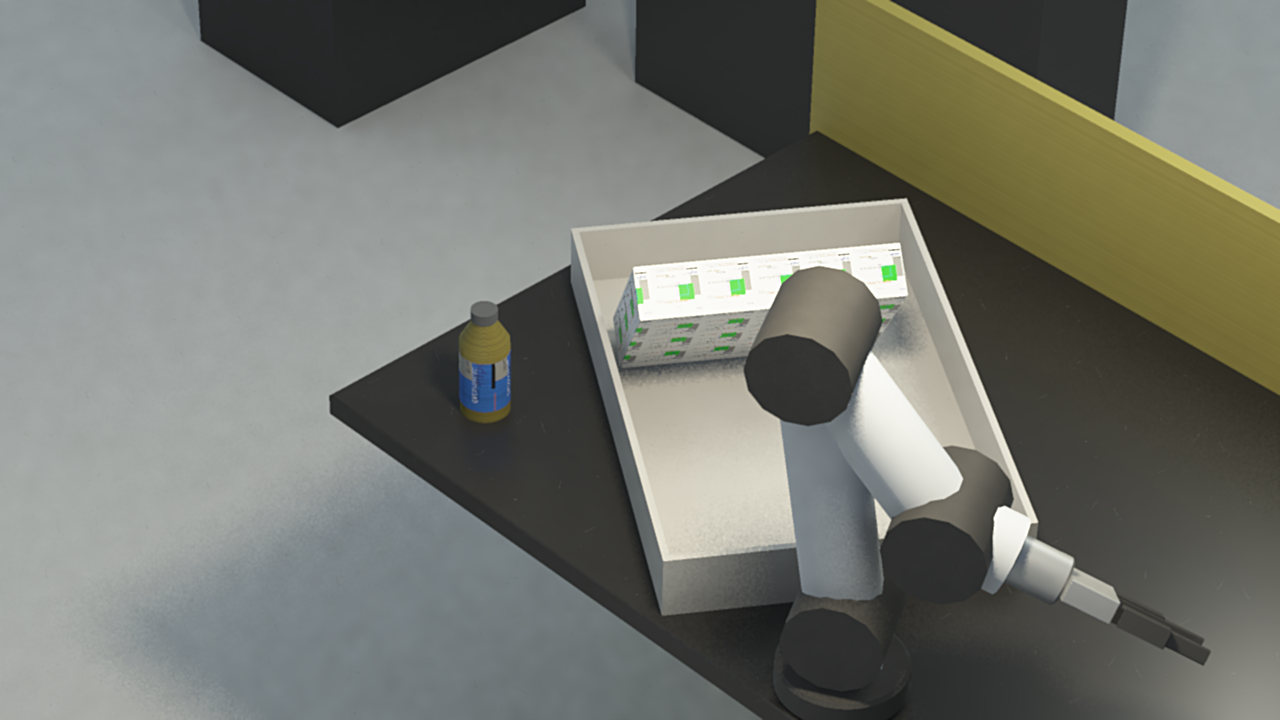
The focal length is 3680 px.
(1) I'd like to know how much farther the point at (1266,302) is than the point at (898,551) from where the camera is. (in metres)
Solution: 0.56 metres.
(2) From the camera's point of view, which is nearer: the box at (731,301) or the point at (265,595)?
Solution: The box at (731,301).
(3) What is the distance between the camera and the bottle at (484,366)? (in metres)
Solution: 4.06 metres.
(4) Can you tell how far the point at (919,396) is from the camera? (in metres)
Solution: 4.15 metres.
